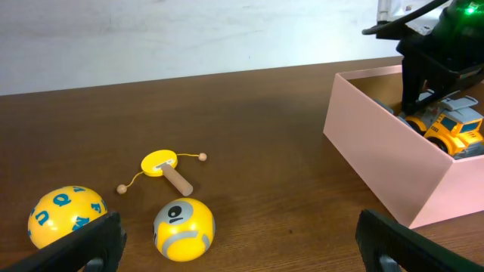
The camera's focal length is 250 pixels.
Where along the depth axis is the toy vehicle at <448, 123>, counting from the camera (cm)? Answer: 31.7 cm.
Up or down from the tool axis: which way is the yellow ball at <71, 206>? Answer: Down.
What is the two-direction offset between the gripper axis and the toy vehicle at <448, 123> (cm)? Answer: Right: 26.8 cm, down: 5.2 cm.
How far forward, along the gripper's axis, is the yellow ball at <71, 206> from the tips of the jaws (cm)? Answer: 10.1 cm.
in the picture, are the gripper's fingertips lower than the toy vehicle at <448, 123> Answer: Yes.
